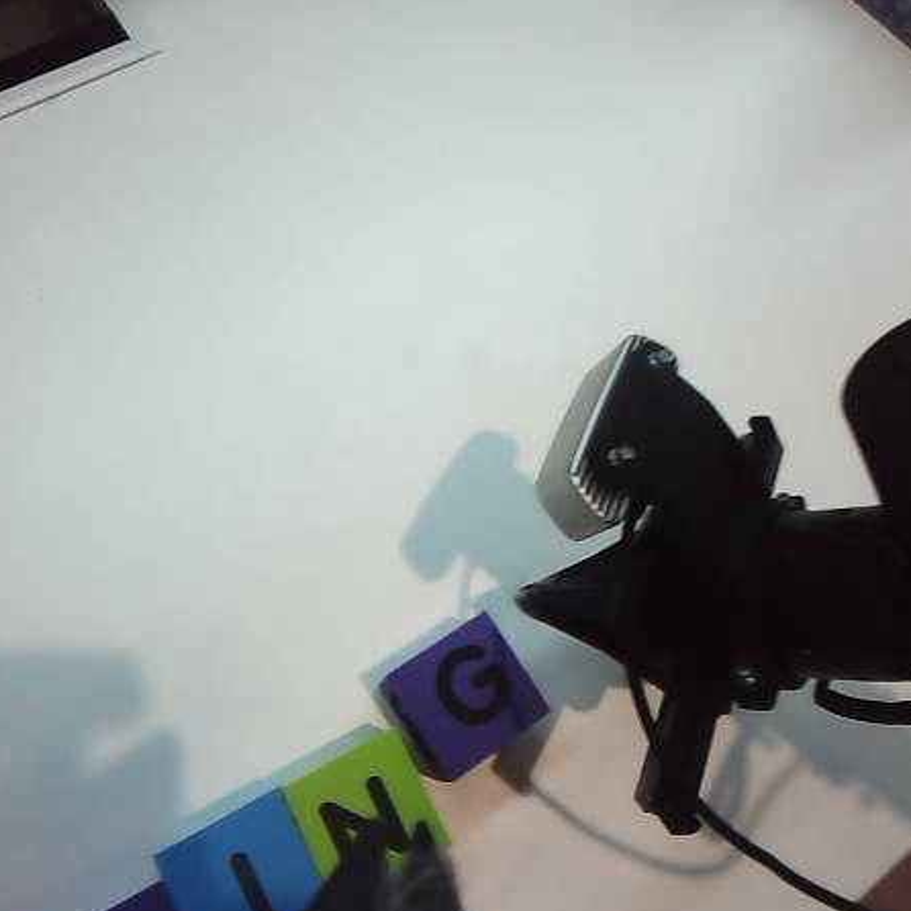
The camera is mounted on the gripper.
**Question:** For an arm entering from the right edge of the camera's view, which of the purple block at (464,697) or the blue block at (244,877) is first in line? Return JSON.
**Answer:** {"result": "the purple block"}

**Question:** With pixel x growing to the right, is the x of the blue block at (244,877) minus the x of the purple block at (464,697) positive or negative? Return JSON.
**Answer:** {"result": "negative"}

